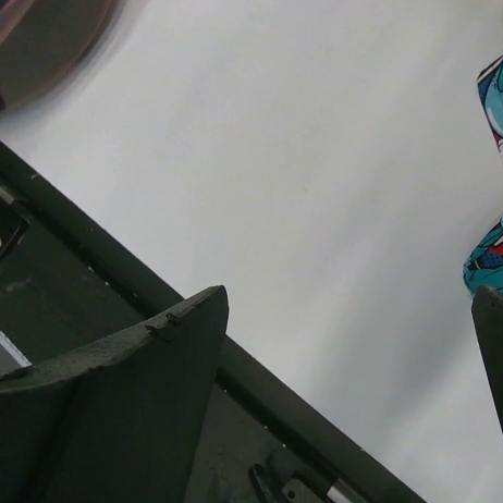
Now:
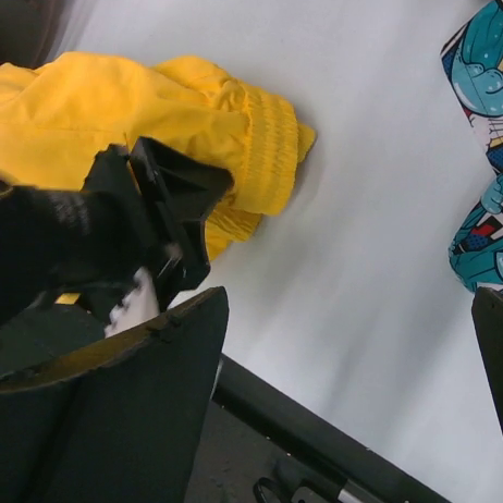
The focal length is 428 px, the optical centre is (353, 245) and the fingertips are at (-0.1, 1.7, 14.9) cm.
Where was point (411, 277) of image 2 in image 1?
[423, 287]
